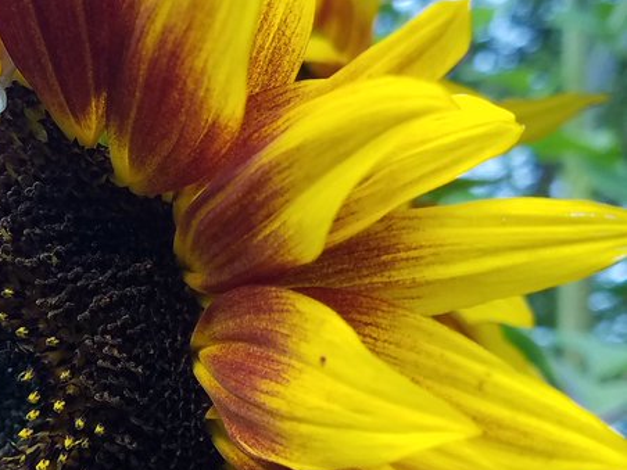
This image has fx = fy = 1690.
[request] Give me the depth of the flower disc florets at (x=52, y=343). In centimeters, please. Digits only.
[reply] 24.3
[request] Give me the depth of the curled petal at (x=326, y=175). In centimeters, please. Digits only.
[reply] 20.1
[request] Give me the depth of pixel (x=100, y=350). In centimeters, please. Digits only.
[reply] 23.8
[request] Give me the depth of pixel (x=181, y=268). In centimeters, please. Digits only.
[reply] 23.5
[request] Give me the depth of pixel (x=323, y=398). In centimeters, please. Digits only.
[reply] 19.6
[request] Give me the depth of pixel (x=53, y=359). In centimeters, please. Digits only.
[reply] 24.5
